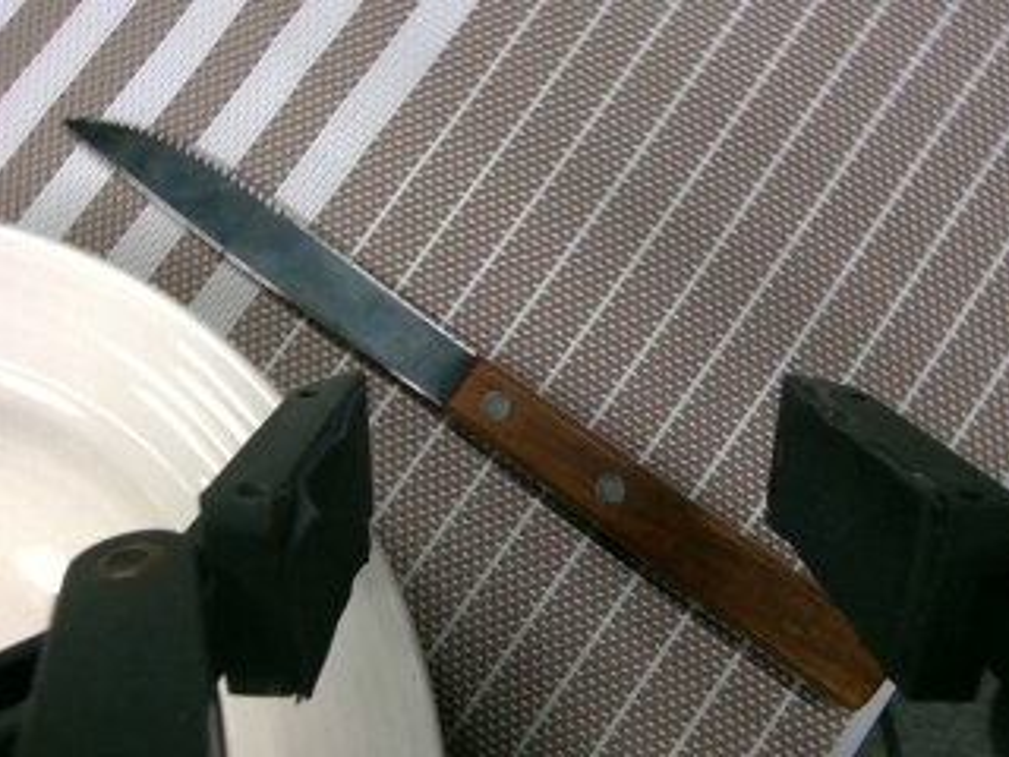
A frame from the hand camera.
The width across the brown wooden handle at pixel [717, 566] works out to 1.4 cm.
